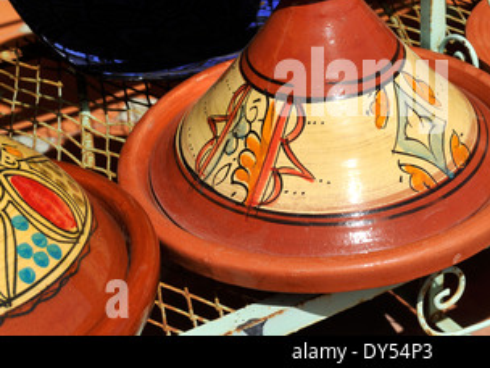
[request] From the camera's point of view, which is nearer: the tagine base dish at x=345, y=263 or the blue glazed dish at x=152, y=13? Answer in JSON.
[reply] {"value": "tagine base dish"}
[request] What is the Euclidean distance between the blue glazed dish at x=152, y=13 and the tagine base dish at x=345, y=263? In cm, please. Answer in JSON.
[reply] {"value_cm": 47.3}
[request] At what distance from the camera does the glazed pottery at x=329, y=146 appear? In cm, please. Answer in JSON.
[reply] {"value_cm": 108.2}
